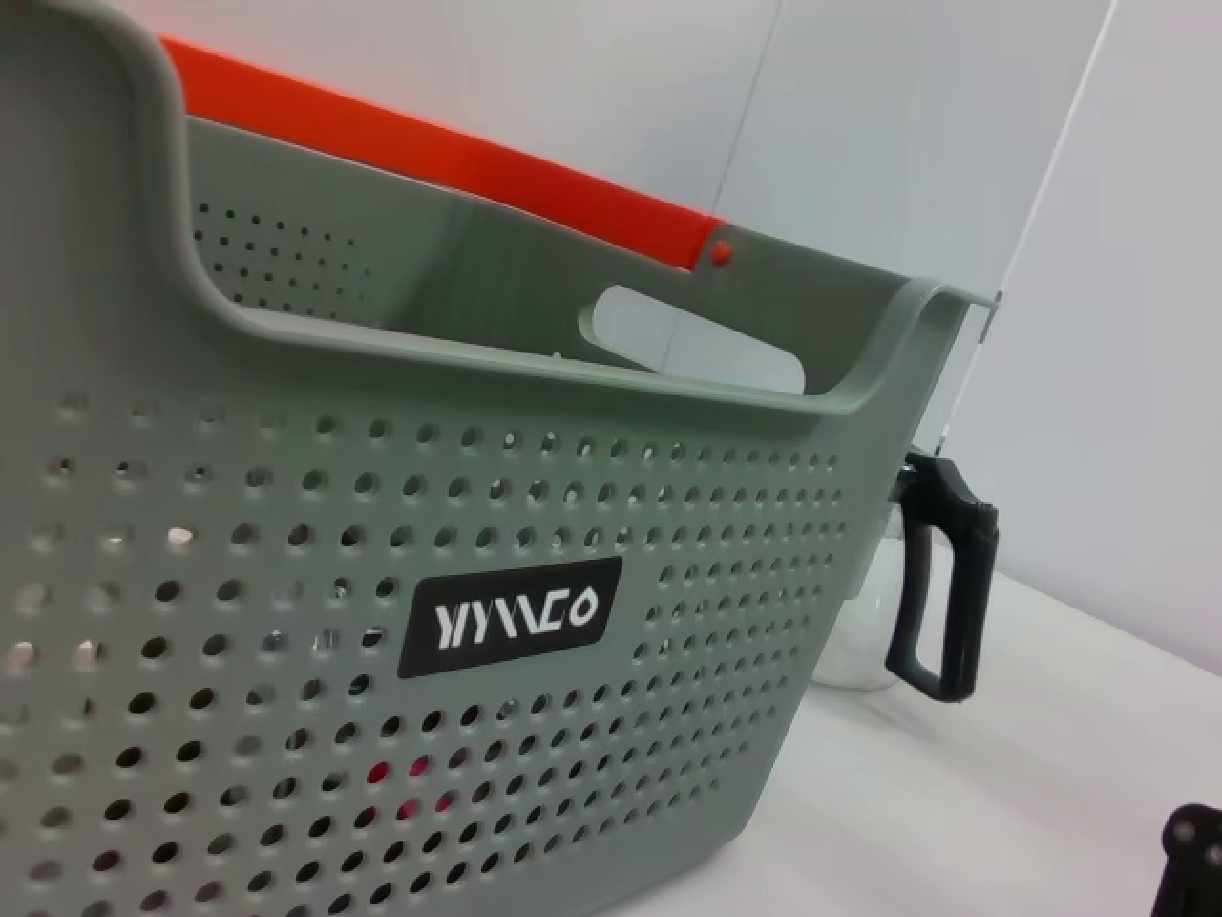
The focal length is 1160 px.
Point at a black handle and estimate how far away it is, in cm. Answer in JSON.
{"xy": [936, 497], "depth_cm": 53.0}
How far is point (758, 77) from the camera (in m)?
0.62
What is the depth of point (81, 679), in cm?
18.3
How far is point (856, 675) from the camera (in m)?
0.58
